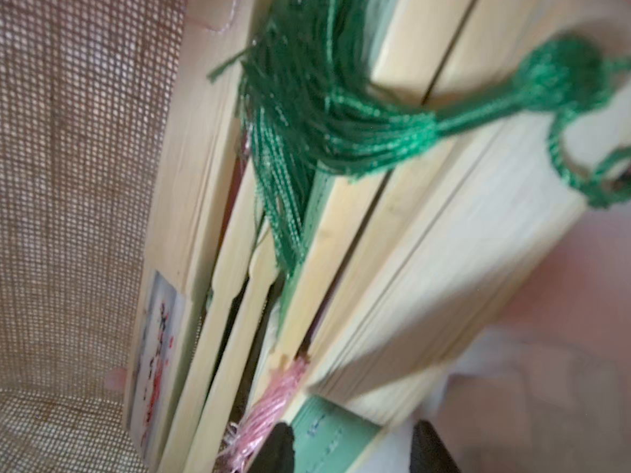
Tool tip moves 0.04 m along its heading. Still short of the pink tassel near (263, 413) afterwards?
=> No
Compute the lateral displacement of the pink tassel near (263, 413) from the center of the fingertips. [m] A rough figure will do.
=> That's 0.03 m to the left.
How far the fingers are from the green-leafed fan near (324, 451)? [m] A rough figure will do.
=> It's 0.02 m.
